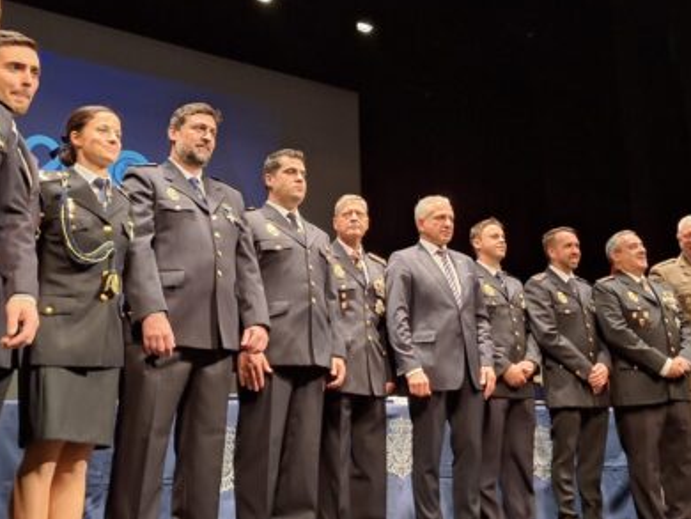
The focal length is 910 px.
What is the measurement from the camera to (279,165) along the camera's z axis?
3.71 meters

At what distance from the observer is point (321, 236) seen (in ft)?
12.5

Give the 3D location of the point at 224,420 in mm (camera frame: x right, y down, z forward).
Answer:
(-406, 539, 3107)

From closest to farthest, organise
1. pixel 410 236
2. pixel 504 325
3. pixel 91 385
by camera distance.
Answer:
1. pixel 91 385
2. pixel 504 325
3. pixel 410 236

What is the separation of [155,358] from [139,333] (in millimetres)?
94

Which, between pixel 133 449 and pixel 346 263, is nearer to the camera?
pixel 133 449

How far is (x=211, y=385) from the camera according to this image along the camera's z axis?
308cm

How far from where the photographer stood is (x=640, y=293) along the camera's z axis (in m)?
4.73

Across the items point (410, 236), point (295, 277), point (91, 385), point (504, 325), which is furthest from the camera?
point (410, 236)

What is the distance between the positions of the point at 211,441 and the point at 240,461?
309 mm

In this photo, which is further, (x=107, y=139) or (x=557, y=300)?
(x=557, y=300)

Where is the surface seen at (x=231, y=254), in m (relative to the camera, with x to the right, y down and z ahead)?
(-0.40, -0.02, 3.23)

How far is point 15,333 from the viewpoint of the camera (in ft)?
7.05

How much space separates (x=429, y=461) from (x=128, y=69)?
386 cm

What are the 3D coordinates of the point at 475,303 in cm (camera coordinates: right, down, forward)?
(63, 21, 437)

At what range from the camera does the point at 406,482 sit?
4538mm

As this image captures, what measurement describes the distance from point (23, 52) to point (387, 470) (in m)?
2.59

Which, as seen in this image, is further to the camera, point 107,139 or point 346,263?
point 346,263

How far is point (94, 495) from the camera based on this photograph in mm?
3669

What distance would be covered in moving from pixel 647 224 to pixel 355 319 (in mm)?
4184

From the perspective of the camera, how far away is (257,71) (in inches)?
288

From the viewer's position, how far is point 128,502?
283 cm

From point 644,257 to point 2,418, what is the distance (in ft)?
10.5
